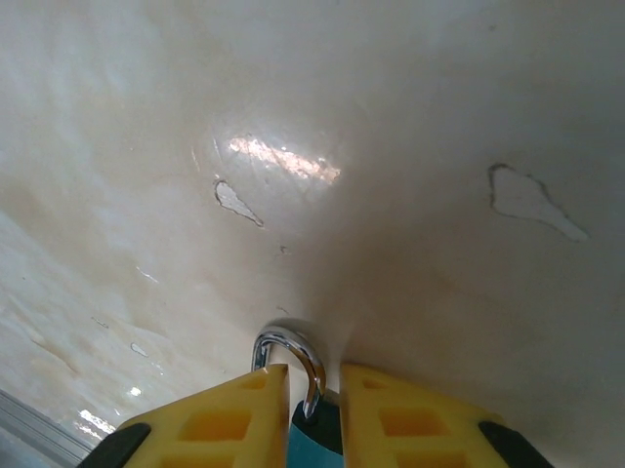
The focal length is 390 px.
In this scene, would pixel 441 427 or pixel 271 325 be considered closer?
pixel 441 427

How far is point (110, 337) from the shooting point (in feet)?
0.436

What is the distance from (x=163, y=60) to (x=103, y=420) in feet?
0.592

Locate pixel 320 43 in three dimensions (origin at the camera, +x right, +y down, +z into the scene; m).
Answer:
(0.001, -0.028, 0.055)

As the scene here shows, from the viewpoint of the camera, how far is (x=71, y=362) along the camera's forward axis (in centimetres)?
16.0

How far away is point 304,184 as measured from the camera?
69 millimetres

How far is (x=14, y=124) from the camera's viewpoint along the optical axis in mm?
94

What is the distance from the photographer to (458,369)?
76mm

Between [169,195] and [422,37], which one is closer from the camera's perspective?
[422,37]

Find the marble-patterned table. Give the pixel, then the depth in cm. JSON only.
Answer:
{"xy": [411, 146], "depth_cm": 5.8}

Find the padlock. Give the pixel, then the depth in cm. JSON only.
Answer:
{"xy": [312, 439], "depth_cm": 9.2}

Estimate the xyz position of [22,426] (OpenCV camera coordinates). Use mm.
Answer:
(-195, 127, 256)

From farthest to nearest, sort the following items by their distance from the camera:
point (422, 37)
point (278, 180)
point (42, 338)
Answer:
1. point (42, 338)
2. point (278, 180)
3. point (422, 37)

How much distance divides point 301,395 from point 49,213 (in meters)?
0.087

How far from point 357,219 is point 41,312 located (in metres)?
0.140

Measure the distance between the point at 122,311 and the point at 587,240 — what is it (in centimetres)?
12.1

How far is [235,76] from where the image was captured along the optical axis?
6.3 centimetres

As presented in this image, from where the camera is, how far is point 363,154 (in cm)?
6.1

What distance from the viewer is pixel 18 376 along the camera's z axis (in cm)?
20.2
